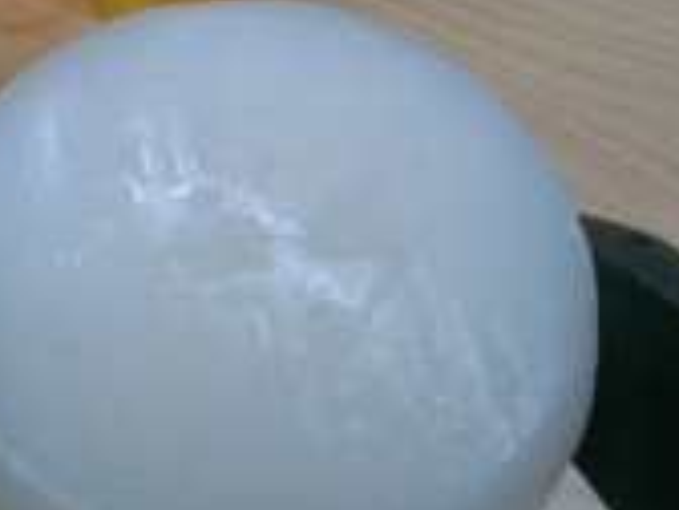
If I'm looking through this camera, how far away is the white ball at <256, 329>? 7.2 cm
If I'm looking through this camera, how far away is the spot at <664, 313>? 8.5 cm
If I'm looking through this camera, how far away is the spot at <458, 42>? 18.1 cm
